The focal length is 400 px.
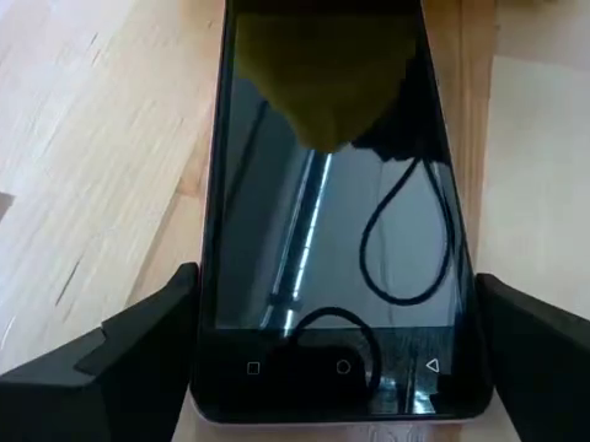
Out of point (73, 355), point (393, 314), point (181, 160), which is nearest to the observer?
point (73, 355)

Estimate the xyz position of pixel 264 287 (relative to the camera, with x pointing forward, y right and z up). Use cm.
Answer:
(9.7, -0.7, -1.6)

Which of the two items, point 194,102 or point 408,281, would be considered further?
point 194,102

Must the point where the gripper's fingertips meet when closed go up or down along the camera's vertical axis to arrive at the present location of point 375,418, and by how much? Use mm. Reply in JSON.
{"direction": "down", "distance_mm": 23}

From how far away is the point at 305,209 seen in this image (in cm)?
10.5

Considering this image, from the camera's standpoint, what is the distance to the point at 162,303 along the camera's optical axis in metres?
0.085

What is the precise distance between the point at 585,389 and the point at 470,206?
66mm

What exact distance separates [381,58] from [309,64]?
23 millimetres

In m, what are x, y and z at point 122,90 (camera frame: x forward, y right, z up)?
(0.139, -0.060, 0.045)

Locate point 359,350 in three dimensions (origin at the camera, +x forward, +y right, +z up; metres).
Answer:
(0.091, 0.015, -0.030)

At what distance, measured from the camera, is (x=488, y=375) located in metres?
0.090

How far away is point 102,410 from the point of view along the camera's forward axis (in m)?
0.061

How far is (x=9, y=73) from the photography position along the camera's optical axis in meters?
0.141

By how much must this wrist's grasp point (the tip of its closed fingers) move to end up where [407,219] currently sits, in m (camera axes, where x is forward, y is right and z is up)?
(-0.005, 0.018, 0.021)

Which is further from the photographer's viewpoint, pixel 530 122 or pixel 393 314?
pixel 530 122

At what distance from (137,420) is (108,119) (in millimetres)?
100

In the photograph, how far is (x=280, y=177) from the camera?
0.109 metres

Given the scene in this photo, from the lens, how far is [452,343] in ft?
0.300

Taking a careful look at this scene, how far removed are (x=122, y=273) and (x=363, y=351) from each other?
0.237ft

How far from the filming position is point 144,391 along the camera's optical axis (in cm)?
7.3

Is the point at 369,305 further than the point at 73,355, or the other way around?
the point at 369,305

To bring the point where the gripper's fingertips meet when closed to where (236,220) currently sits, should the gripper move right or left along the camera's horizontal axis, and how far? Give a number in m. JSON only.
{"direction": "left", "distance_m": 0.027}

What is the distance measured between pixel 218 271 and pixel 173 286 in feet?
0.036

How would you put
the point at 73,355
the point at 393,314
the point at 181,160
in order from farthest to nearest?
the point at 181,160 > the point at 393,314 > the point at 73,355

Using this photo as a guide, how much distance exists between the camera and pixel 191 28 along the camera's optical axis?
14.9 cm

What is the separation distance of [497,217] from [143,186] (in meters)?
0.111

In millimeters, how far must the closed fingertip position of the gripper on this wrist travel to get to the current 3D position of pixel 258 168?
41
